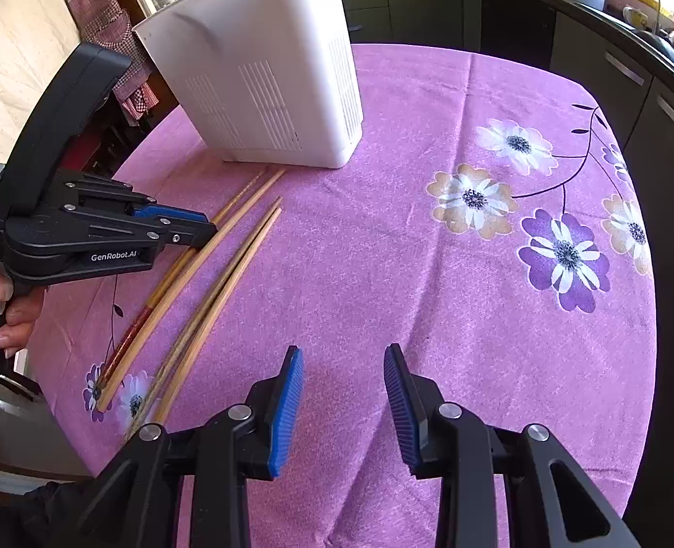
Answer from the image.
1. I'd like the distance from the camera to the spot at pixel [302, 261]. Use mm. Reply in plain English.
It's 184 mm away.
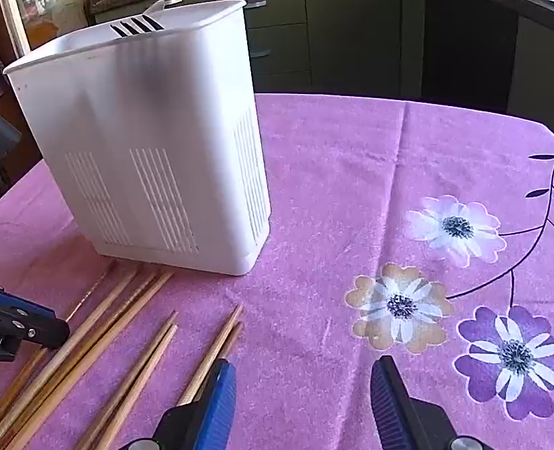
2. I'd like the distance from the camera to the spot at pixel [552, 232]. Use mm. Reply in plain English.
It's 257 mm away.
